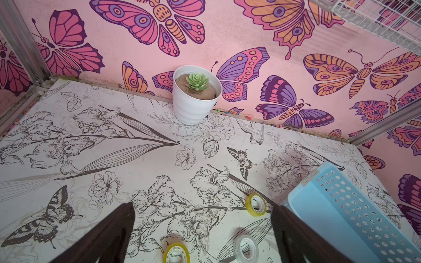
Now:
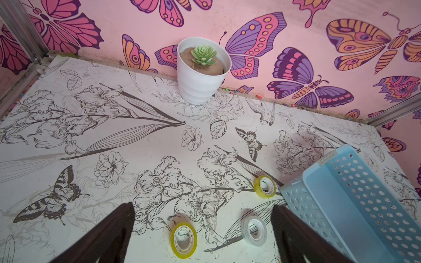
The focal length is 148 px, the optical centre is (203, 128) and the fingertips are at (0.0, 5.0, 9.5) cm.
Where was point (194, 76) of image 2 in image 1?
[188, 100]
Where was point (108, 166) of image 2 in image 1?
[102, 186]
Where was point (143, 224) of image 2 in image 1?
[135, 246]
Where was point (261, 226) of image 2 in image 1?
[253, 246]
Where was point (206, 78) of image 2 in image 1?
[199, 102]
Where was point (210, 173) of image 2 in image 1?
[203, 192]
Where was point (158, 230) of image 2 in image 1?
[150, 252]
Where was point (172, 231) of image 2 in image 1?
[165, 253]
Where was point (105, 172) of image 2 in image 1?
[99, 192]
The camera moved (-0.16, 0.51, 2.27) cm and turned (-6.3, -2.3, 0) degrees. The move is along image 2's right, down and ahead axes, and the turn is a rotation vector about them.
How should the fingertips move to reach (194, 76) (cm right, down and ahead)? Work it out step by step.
Same point in image 1: (188, 100)
Lens distortion: small
With the camera's turn undone = (188, 100) rotated by (6.3, 2.3, 0) degrees = (194, 83)
Parallax in y = 83 − 76 = 7 px, too small to triangulate
Depth by eye ≈ 31.4 cm
Right of the camera ≈ -2.0 cm
Down from the camera ≈ -10.4 cm
From the fingertips = (right, down, depth) − fingertips = (-2.0, -10.4, 31.4) − (0.0, 5.0, 9.5) = (-2.0, -15.4, 21.9) cm
Would the fingertips close on that exact spot? no
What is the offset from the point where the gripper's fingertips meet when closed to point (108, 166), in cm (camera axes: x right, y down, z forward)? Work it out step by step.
Same point in image 1: (102, 186)
Lens distortion: small
With the camera's turn undone = (102, 186) rotated by (6.3, 2.3, 0) degrees = (114, 167)
Parallax in x = 114 − 108 = 6 px, too small to triangulate
Depth by eye ≈ 28.5 cm
Right of the camera ≈ -18.4 cm
Down from the camera ≈ 6.9 cm
From the fingertips = (right, down, depth) − fingertips = (-18.4, 6.9, 28.5) − (0.0, 5.0, 9.5) = (-18.4, 1.9, 19.0) cm
Would the fingertips close on that exact spot? no
